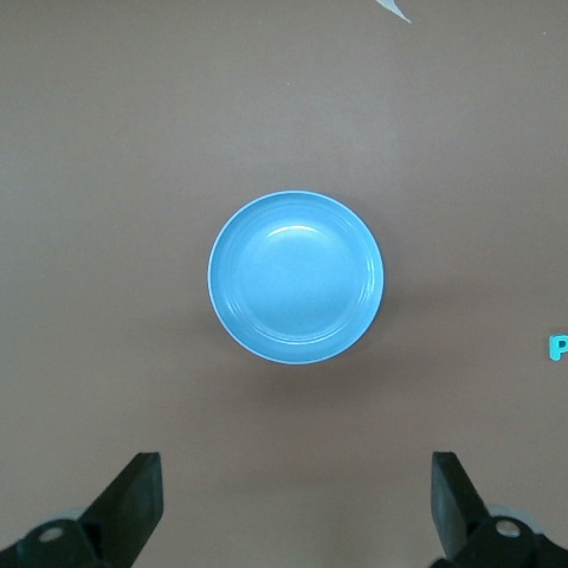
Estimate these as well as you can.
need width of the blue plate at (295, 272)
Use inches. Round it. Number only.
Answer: 8
